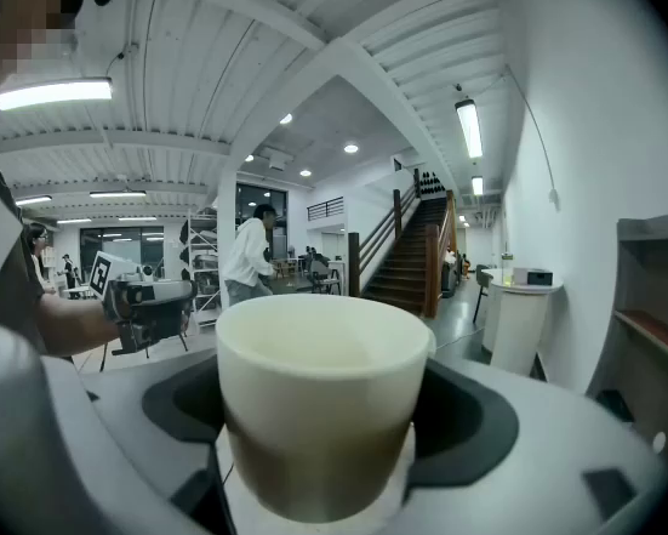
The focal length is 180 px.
The distance from the camera to the point at (x=406, y=240) is 4.45m.
The depth of the point at (x=400, y=197) is 5.03m.
Measured from the camera, the point at (x=409, y=255) is 3.95m away.
Comparing the point at (x=244, y=144) and the point at (x=420, y=313), the smaller distance from the camera belongs to the point at (x=244, y=144).
Relative to the camera, the point at (x=198, y=279) sits at a depth of 2.70m.
Along the camera's viewing axis, the point at (x=435, y=285) is 2.34m out.
distance from the point at (x=198, y=279) to the point at (x=409, y=255) is roughly 4.25m
The real-world distance between the point at (x=244, y=144) and the point at (x=400, y=197) is approximately 4.39m.
